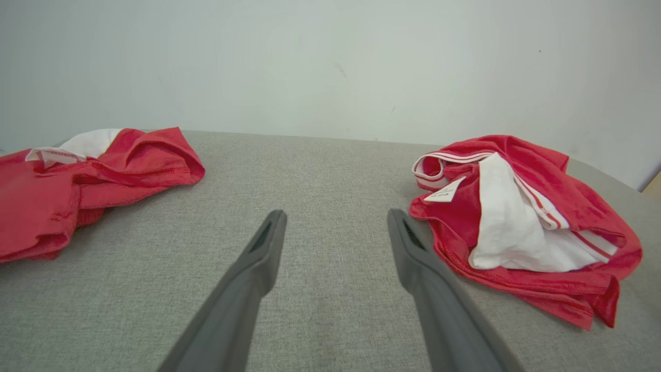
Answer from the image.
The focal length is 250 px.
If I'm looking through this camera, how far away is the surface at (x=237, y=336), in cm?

Its depth is about 6.1 cm.

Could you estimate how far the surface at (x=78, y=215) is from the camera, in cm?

The camera is 18.2 cm from the surface at (x=78, y=215).

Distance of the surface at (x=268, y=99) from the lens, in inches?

24.4 in.

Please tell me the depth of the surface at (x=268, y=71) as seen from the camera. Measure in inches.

Close to 23.0 in.

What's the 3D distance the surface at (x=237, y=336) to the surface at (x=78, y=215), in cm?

I get 20.7 cm.

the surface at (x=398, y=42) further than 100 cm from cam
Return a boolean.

False

